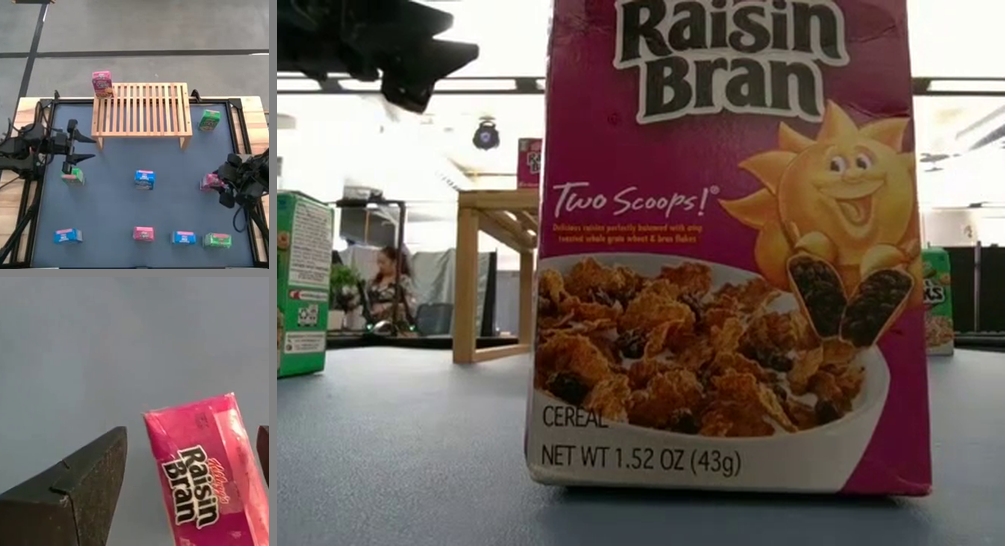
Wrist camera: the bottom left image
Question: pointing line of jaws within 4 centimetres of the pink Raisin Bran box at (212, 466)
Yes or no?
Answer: yes

